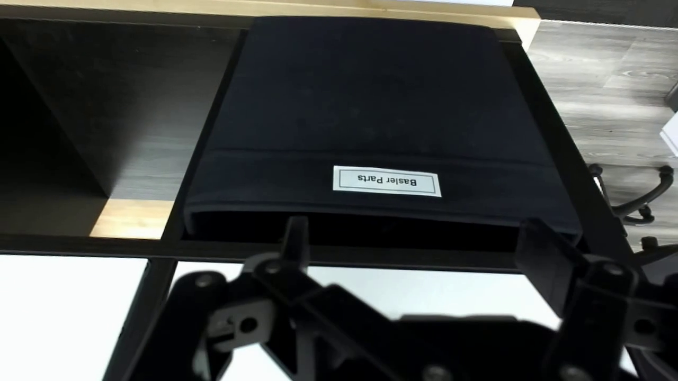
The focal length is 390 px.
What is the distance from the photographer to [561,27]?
1468 millimetres

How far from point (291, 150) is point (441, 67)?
0.22m

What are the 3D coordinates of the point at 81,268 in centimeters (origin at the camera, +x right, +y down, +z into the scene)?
(-19.8, 5.9, 29.7)

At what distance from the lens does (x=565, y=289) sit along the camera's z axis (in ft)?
0.42

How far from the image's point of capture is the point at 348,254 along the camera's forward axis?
311 millimetres

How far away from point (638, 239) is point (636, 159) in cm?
55.8

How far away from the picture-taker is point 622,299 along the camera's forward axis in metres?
0.10

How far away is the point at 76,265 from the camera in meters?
0.30

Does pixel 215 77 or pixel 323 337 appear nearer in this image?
pixel 323 337

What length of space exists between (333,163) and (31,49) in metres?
0.54

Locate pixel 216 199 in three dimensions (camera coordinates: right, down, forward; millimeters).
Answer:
(-98, 6, 307)

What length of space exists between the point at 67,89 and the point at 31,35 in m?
0.09

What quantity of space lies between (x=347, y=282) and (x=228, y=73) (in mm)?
296

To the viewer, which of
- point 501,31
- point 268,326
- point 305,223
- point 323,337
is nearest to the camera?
point 323,337

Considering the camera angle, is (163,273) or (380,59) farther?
(380,59)

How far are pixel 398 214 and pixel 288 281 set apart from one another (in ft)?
0.67

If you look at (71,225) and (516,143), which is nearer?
(516,143)

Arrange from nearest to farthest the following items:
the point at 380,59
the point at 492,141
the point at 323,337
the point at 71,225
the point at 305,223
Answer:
the point at 323,337
the point at 305,223
the point at 492,141
the point at 380,59
the point at 71,225

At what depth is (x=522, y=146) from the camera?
368 mm

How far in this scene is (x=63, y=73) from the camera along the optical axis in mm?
598

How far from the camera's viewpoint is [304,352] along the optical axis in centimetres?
9.8

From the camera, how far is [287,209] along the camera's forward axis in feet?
1.00

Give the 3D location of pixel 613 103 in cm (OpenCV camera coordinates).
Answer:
(121.4, -39.4, 173.8)
